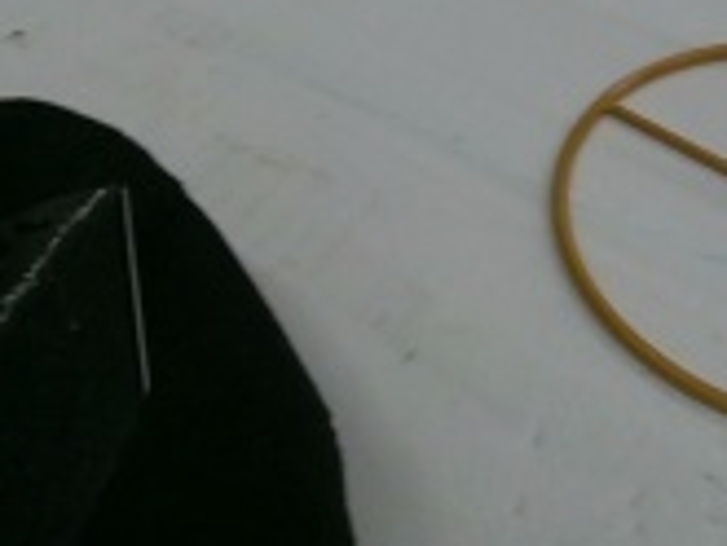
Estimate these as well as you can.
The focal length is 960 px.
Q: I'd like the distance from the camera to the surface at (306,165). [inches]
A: 12.7 inches.
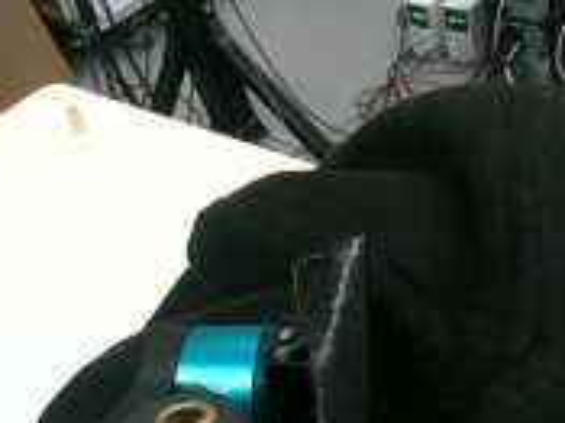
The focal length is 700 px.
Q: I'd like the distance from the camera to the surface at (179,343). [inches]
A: 3.2 inches.
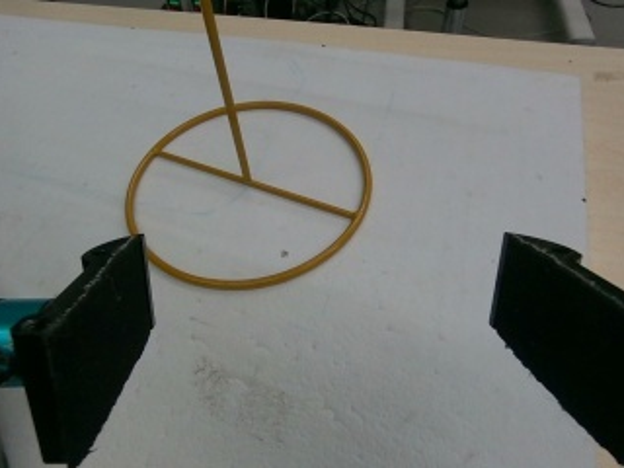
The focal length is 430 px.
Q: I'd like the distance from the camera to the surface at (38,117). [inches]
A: 13.0 inches.
